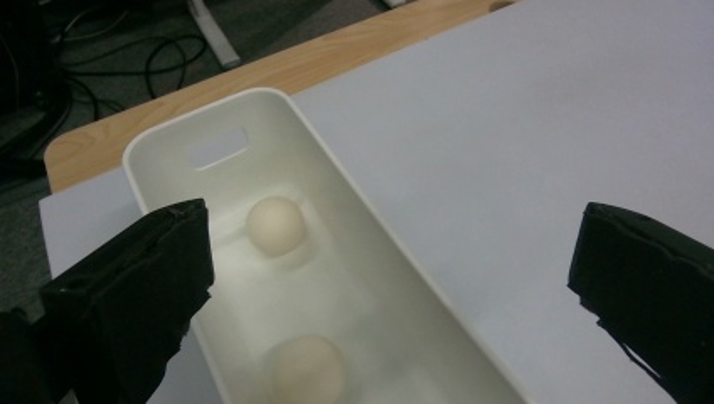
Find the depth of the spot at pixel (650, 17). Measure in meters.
0.424 m
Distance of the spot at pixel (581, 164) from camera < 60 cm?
Yes
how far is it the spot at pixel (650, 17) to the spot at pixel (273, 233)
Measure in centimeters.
50.0 cm
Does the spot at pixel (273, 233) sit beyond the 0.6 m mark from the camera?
No
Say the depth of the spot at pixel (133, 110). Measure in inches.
15.0 in
